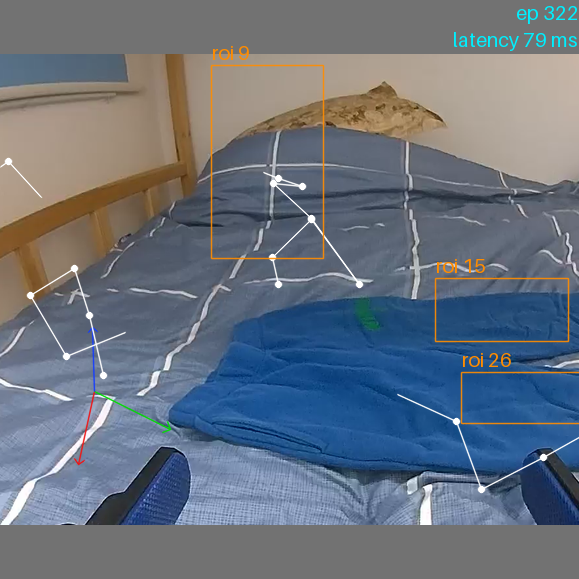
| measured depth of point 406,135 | 39.7 in. |
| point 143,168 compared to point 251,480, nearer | Point 251,480. |
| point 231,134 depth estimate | 57.3 in. |
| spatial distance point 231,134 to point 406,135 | 28.4 in. |
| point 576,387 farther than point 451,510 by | 3.5 in. |
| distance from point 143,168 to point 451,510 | 57.0 in. |
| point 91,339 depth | 22.5 in. |
